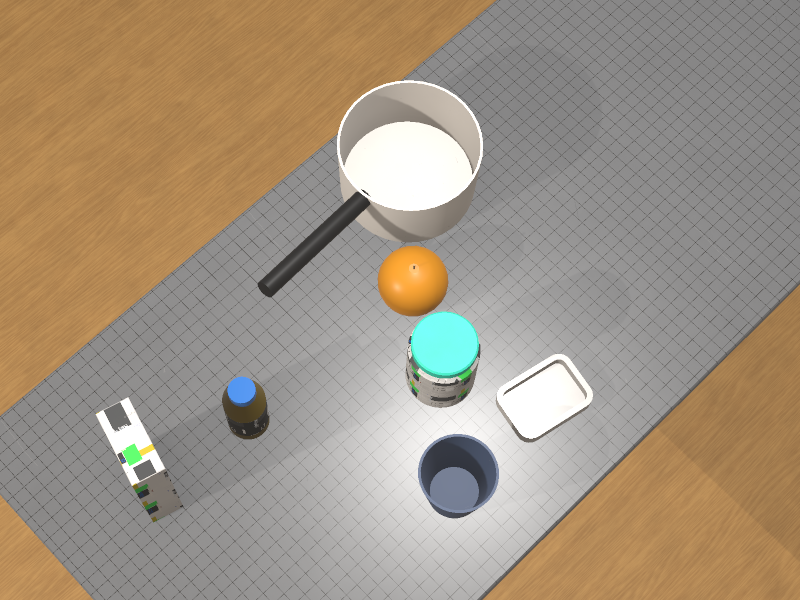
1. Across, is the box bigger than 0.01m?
yes
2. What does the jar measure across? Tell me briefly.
The true width of the jar is 0.08m.
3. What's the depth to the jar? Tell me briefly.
The depth at the jar is 1.59m.
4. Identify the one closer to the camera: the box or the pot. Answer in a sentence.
Of the pot and the box, the one nearer the lens is the box.
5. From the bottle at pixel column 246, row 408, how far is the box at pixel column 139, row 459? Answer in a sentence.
The segment joining the bottle at pixel column 246, row 408 and the box at pixel column 139, row 459 has a length of 0.15m.
